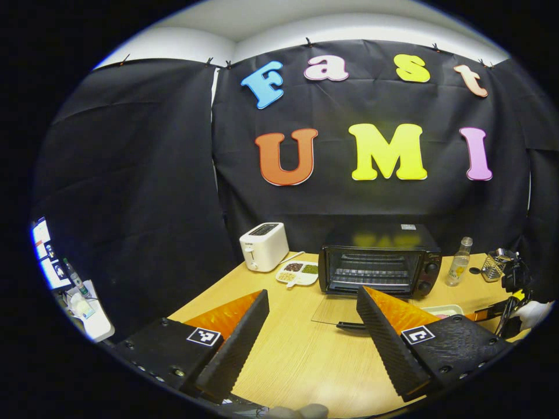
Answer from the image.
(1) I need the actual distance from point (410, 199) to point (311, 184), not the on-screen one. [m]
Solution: 0.439 m
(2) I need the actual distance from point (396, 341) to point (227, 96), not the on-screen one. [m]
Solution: 1.116 m
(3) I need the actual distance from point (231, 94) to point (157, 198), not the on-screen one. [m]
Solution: 0.688 m
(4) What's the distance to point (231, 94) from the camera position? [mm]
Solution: 799 mm
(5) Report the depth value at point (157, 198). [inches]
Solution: 25.9 in
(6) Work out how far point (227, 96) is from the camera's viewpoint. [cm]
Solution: 79.8 cm
